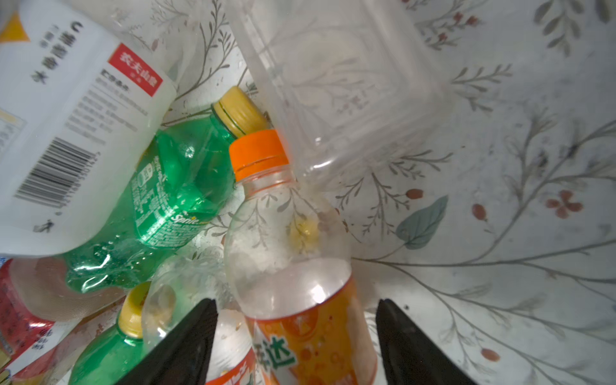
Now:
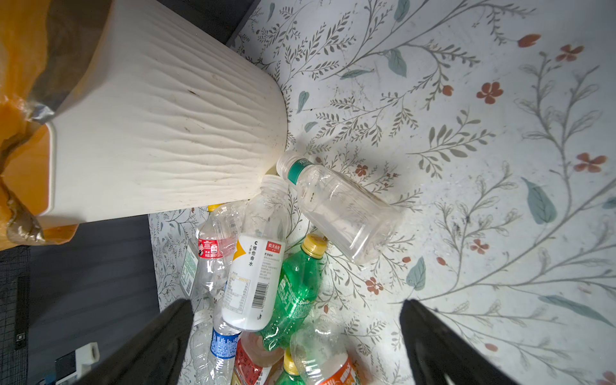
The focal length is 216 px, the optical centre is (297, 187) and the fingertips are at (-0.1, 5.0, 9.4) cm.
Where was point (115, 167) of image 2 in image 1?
out of view
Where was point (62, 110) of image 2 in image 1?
out of view
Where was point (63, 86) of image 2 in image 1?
out of view
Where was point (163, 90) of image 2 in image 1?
out of view
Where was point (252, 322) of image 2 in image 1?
[13, 236]
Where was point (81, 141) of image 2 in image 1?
out of view
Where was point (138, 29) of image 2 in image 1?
out of view
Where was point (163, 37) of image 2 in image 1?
out of view
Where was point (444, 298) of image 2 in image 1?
[452, 271]
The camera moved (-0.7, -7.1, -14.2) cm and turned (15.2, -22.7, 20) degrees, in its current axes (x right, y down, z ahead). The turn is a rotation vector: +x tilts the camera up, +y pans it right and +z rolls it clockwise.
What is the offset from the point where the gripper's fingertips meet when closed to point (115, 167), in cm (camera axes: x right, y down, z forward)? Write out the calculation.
In image 1: out of view, so can't triangulate
Depth ~ 18.1 cm
Right of the camera = (x - centre x) * depth / focal length = (115 - 297) * 18.1 / 216 = -15.3 cm
Down from the camera = (y - centre y) * depth / focal length = (167 - 187) * 18.1 / 216 = -1.7 cm
Offset = (right, down, depth) - fingertips = (-15.3, -1.7, 18.1) - (-0.1, 5.0, 9.4) = (-15.2, -6.7, 8.7) cm
Would closing now pinch that exact spot? no
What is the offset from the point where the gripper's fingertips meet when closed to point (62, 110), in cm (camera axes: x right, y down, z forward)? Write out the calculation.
In image 1: out of view, so can't triangulate
Depth ~ 14.1 cm
Right of the camera ~ -15.3 cm
Down from the camera ~ -4.8 cm
Offset = (right, down, depth) - fingertips = (-15.3, -4.8, 14.1) - (-0.1, 5.0, 9.4) = (-15.2, -9.8, 4.7) cm
Would closing now pinch that exact spot? no
